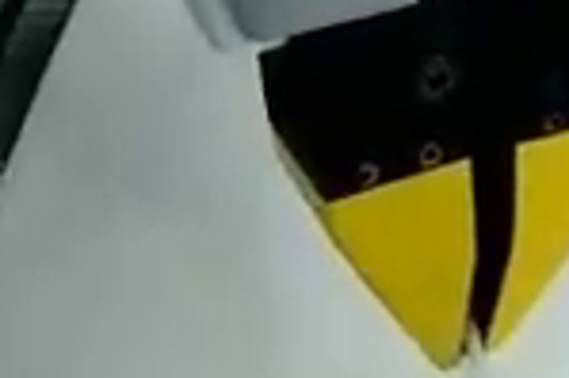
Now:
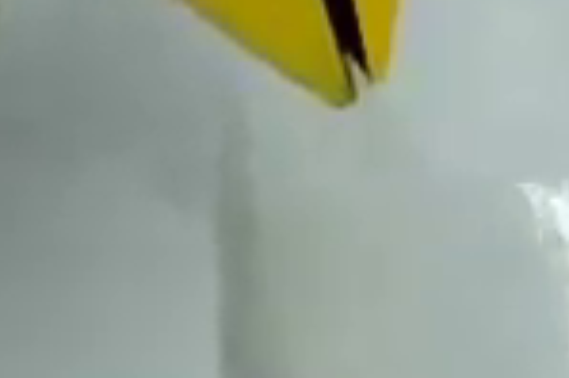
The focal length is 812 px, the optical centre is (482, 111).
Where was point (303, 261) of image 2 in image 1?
[364, 319]
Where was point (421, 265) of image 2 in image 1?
hidden
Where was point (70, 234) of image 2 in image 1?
[137, 233]
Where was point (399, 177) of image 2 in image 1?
hidden
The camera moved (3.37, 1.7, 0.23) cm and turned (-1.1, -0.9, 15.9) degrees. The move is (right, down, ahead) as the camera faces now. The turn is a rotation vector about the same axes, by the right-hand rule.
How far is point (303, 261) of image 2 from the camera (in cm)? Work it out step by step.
Match in image 1: (364, 319)
Lens distortion: too large to triangulate
Depth ≈ 20.0 cm
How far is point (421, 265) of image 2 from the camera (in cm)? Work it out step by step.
Match in image 1: hidden, so can't triangulate
Depth ≈ 20.8 cm
